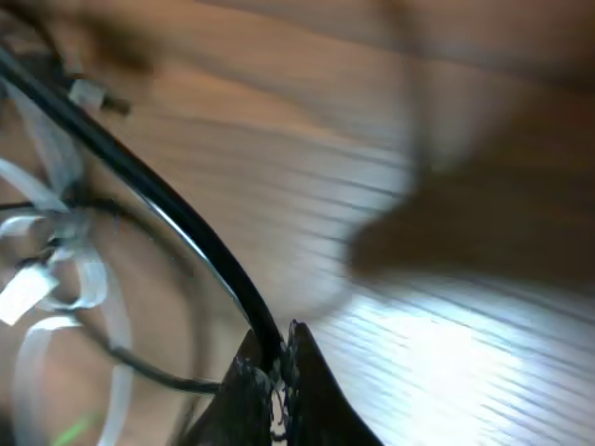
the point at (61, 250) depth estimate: 7.5 in
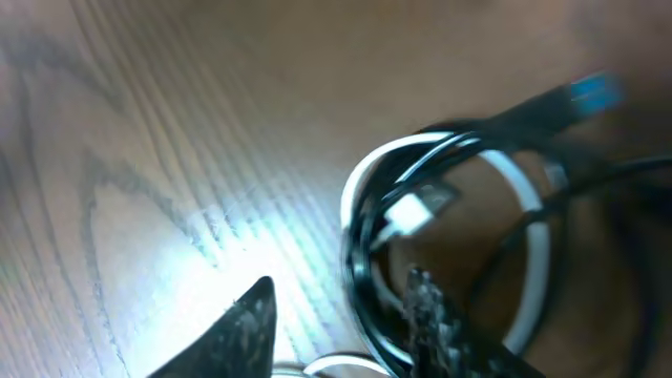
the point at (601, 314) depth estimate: 5.0 in
